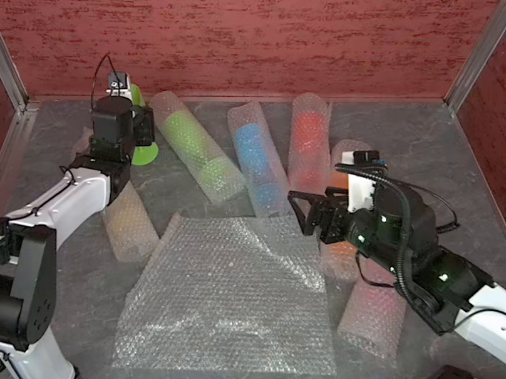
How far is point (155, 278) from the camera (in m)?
0.912
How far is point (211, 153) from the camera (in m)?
1.021
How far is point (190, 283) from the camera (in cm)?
90.6
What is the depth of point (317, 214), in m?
0.672
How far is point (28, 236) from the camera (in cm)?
48.6
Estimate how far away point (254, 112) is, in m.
1.086
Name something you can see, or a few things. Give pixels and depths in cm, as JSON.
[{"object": "clear bubble wrap sheet", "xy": [210, 282], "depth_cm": 90.6}]
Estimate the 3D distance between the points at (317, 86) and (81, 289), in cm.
77.3
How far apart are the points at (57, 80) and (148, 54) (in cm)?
27.1
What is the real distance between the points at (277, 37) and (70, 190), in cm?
67.7
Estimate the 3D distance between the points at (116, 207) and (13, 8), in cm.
53.3
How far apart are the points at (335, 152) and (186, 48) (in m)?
0.440
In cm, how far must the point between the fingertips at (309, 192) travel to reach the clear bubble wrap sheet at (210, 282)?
29.4
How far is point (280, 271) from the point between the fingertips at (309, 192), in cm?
24.0
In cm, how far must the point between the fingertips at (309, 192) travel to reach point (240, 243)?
25.3
